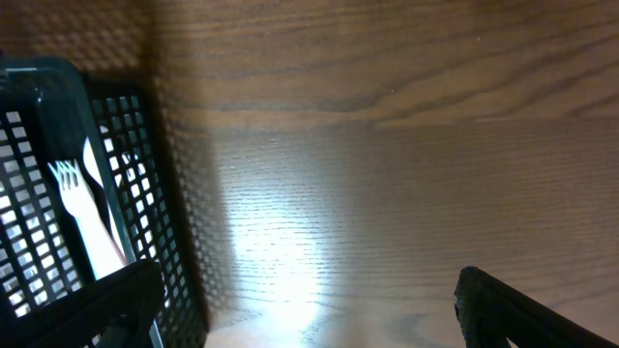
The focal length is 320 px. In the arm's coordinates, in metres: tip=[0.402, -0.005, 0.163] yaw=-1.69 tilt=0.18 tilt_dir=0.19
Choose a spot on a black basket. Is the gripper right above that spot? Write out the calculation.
Black basket: pixel (48, 96)
Spot straight below the gripper: (319, 161)
Error right in the picture ≈ -0.226 m
Error up in the picture ≈ 0.053 m
Picture right, in the arm's axes = (cos(yaw), sin(yaw)) = (cos(-1.69), sin(-1.69)) = (-0.119, -0.993)
Picture up, in the arm's axes = (-sin(yaw), cos(yaw)) = (0.993, -0.119)
Move = error right × picture right + error up × picture up = -0.226 × (-0.119, -0.993) + 0.053 × (0.993, -0.119) = (0.080, 0.218) m
Target = tip + move = (0.402, -0.005) + (0.080, 0.218) = (0.482, 0.213) m
Length of the move = √(0.080² + 0.218²) = 0.232 m
Lined up (within 0.02 m)? 0.232 ≥ 0.02, so no
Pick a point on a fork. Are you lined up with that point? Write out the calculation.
Fork: pixel (106, 257)
Spot straight below the gripper: (319, 161)
Error right in the picture ≈ -0.199 m
Error up in the picture ≈ -0.095 m
Picture right, in the arm's axes = (cos(yaw), sin(yaw)) = (cos(-1.69), sin(-1.69)) = (-0.119, -0.993)
Picture up, in the arm's axes = (-sin(yaw), cos(yaw)) = (0.993, -0.119)
Move = error right × picture right + error up × picture up = -0.199 × (-0.119, -0.993) + (-0.095) × (0.993, -0.119) = (-0.071, 0.209) m
Target = tip + move = (0.402, -0.005) + (-0.071, 0.209) = (0.331, 0.204) m
Length of the move = √((-0.071)² + 0.209²) = 0.221 m
Lined up (within 0.02 m)? 0.221 ≥ 0.02, so no
